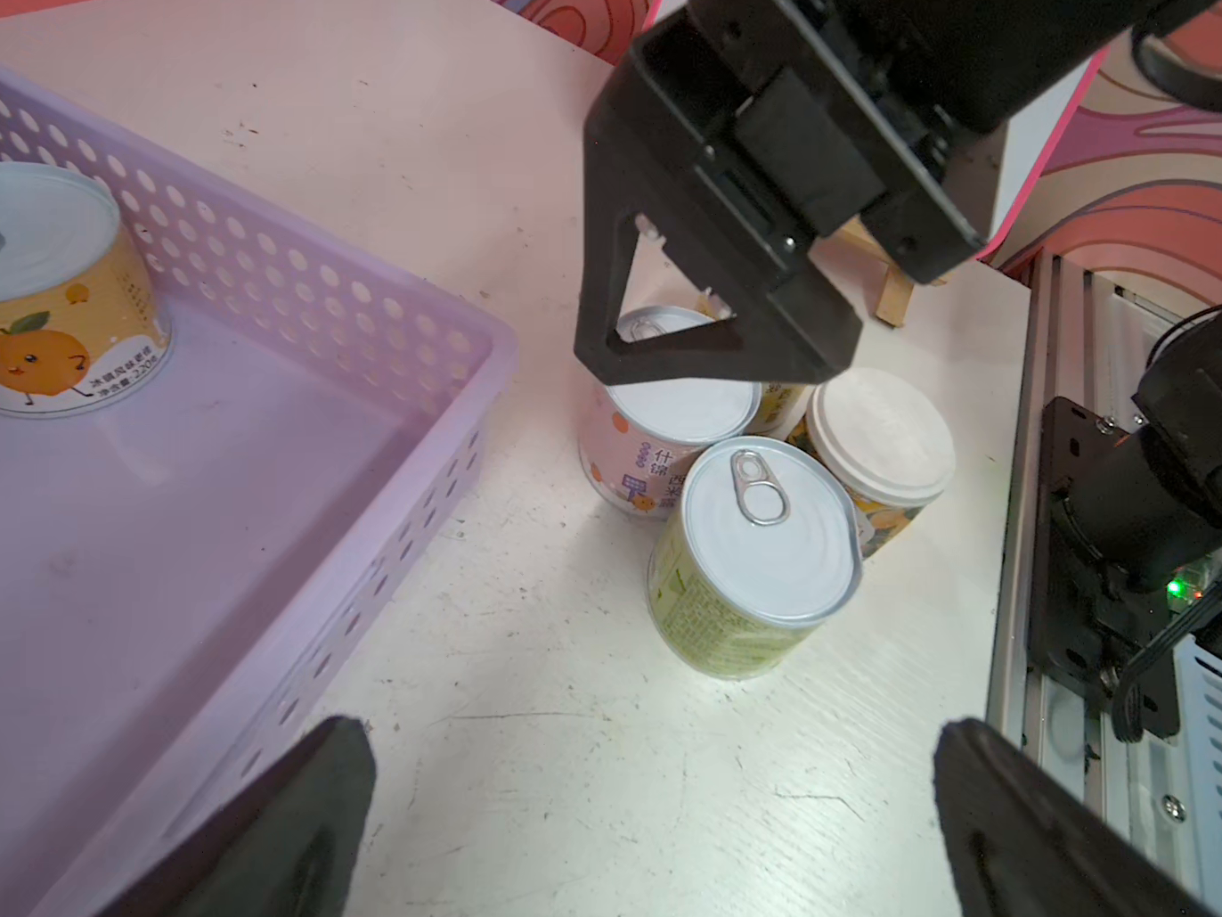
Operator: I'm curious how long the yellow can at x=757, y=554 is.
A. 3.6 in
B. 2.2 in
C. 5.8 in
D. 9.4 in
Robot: A
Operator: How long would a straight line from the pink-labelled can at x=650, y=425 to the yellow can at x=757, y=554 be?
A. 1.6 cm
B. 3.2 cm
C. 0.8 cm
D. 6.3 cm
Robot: D
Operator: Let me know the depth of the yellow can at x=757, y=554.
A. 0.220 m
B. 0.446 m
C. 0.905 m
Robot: A
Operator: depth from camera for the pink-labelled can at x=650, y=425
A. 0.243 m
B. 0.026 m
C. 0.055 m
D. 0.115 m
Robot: A
